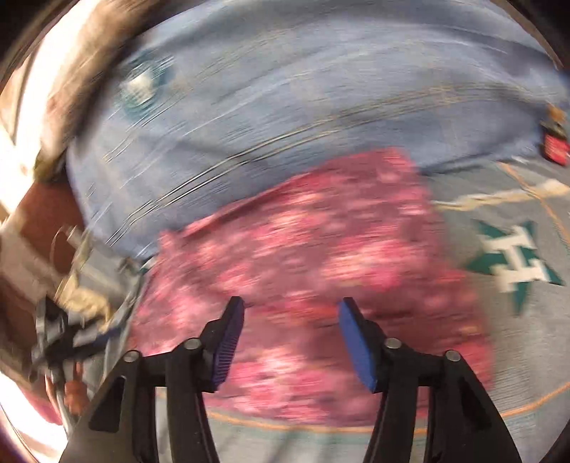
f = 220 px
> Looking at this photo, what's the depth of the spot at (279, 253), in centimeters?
about 21.3 cm
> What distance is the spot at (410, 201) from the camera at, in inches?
about 6.2 in
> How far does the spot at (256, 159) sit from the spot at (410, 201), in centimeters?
about 19.1 cm
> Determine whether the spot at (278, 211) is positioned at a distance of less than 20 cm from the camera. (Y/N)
N
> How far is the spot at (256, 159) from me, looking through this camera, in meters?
about 0.263 m
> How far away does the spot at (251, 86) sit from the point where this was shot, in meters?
about 0.216 m
